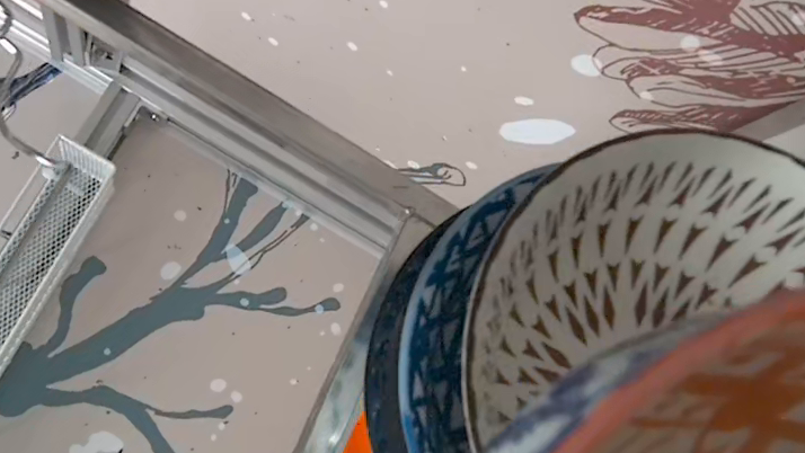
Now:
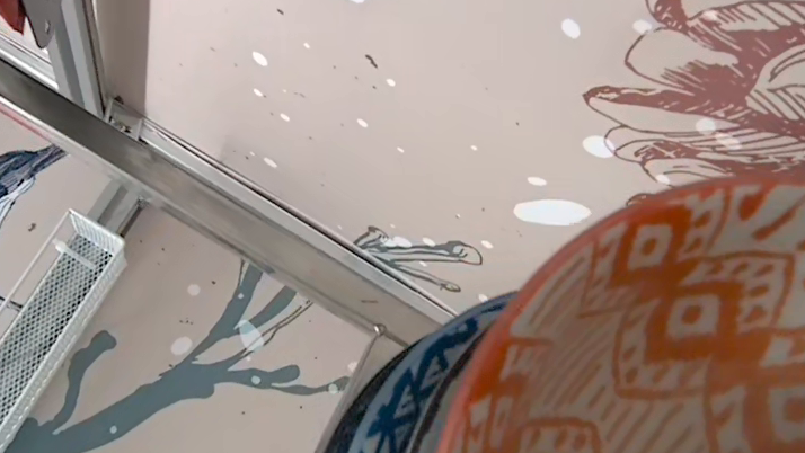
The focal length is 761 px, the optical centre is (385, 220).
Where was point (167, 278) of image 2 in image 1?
[154, 205]
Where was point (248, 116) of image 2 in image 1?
[235, 41]
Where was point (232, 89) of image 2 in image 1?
[220, 13]
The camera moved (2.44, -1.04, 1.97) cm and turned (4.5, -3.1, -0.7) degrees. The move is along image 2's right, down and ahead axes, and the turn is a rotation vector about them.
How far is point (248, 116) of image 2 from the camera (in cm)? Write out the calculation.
In image 1: (235, 41)
Lens distortion: small, but non-square pixels can throw off triangulation
Depth: about 64.1 cm
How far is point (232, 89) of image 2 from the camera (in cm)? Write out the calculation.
In image 1: (220, 13)
Lens distortion: small, but non-square pixels can throw off triangulation
Depth: about 61.5 cm
